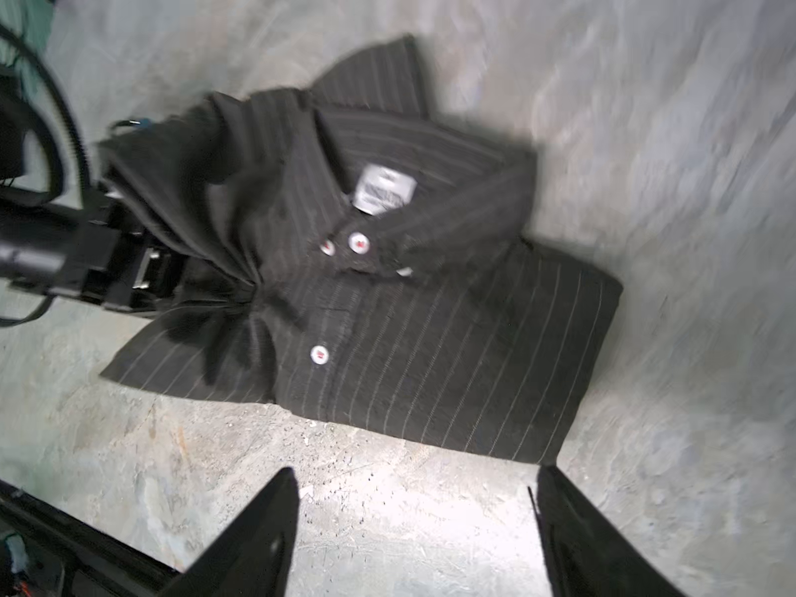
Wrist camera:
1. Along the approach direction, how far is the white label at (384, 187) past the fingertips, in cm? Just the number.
17.2
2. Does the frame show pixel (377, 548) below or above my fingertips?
Below.
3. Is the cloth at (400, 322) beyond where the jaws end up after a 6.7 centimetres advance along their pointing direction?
Yes.
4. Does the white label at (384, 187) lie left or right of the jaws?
left
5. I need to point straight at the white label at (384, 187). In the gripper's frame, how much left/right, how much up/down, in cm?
1.7 left and 4.5 up
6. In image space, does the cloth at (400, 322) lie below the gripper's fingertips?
No.
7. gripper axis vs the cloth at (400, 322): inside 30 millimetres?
Yes.
